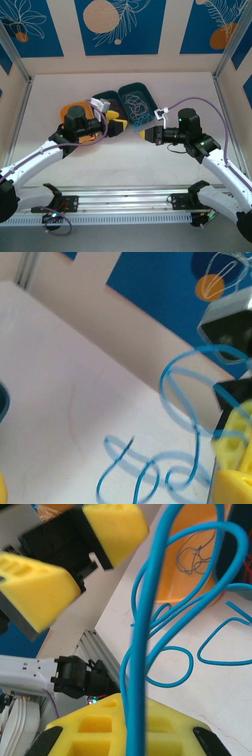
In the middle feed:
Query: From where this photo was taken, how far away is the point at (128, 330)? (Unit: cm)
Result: Roughly 73.7 cm
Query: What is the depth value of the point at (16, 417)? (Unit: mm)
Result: Roughly 414 mm
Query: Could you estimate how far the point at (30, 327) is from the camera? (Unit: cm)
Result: Roughly 61.9 cm
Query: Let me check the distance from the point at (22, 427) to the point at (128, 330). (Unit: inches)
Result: Roughly 16.7 in
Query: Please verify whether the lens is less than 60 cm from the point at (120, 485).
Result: Yes
